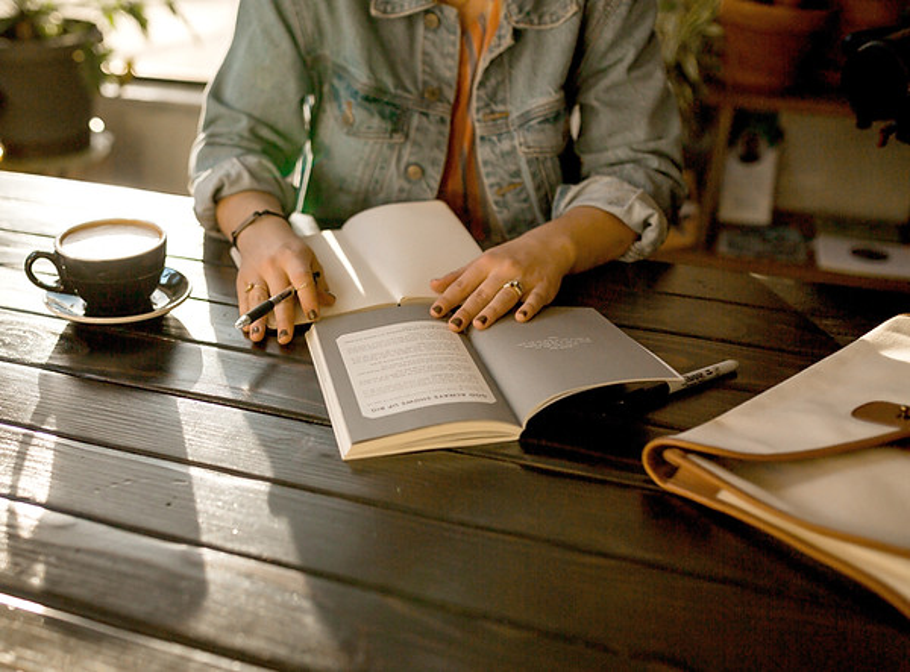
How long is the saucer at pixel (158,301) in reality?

About 0.129m, I think.

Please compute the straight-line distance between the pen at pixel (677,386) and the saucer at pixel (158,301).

I'd say 0.472m.

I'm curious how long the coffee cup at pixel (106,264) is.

My estimate is 0.120m.

